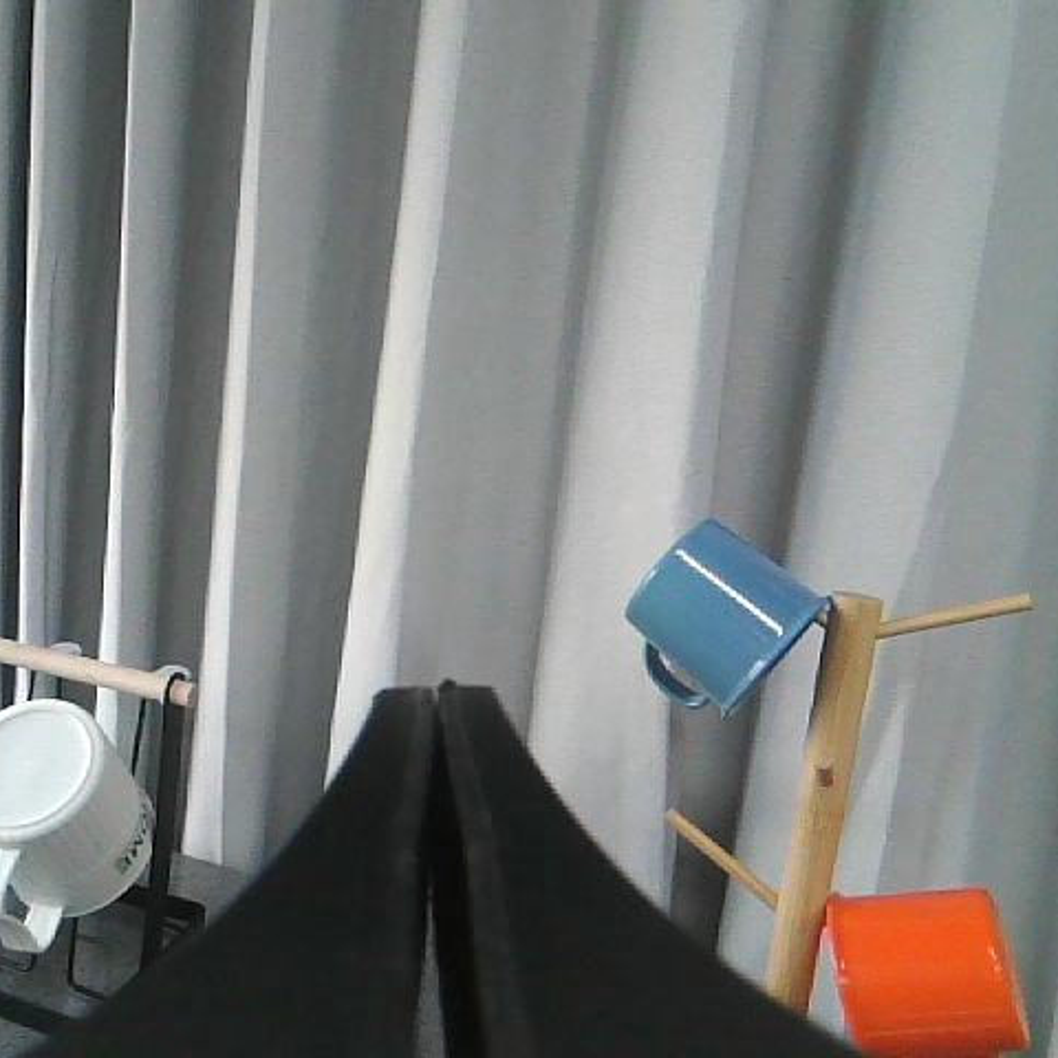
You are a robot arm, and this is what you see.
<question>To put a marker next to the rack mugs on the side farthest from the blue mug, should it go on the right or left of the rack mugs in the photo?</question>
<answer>left</answer>
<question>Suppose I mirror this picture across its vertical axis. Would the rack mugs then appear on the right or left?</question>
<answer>right</answer>
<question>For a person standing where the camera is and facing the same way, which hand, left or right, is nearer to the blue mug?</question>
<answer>right</answer>
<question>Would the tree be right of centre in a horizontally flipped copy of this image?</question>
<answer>no</answer>
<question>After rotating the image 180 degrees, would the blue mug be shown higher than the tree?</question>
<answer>no</answer>
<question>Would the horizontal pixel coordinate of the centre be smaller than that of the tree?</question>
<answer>yes</answer>
